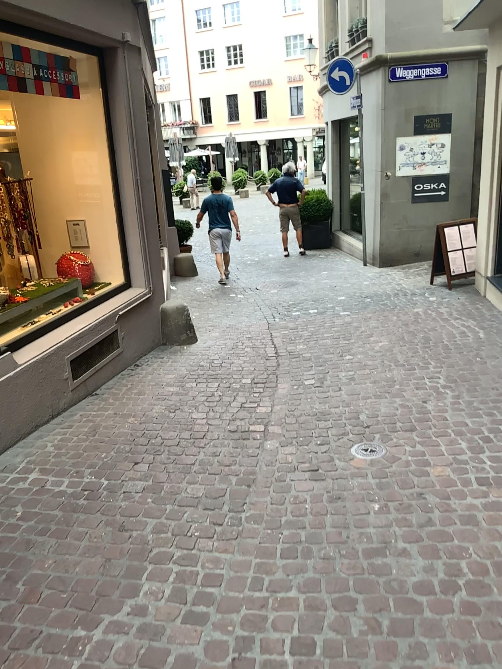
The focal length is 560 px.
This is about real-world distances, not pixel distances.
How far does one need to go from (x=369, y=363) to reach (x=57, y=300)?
266cm

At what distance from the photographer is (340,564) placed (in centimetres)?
233

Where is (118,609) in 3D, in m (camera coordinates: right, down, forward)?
(-0.51, 1.09, 2.15)

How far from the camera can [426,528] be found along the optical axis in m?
2.53

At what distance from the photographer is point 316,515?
2703mm

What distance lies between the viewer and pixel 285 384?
4504mm

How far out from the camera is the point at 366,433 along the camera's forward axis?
3.54 m

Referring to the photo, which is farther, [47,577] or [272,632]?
[47,577]

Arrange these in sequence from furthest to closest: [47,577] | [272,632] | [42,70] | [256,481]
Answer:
[42,70] > [256,481] > [47,577] > [272,632]

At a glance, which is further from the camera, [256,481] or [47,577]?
[256,481]

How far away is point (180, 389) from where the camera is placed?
4477 mm

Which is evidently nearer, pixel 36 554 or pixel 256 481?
pixel 36 554

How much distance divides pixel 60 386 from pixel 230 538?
1947 mm

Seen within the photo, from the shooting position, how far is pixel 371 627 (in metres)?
1.99

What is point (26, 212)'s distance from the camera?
4715 mm

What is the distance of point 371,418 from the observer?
3.77 metres

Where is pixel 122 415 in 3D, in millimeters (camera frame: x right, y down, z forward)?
(-902, 628, 3961)

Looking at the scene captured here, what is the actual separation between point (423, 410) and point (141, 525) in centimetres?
210

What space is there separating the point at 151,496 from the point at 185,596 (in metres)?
0.77

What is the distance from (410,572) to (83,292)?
11.9ft

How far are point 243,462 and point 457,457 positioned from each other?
1215 mm

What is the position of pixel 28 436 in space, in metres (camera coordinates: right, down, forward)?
(-1.43, 0.71, 3.61)

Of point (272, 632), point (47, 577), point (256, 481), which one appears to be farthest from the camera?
point (256, 481)
